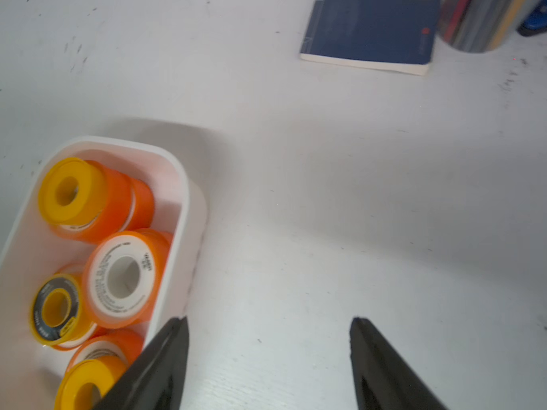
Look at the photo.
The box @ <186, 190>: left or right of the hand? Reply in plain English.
For alignment with the box @ <186, 190>, the direction of travel is left.

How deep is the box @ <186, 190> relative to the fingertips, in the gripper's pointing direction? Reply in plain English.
To be level with the box @ <186, 190>, the gripper must still advance 12.6 cm.

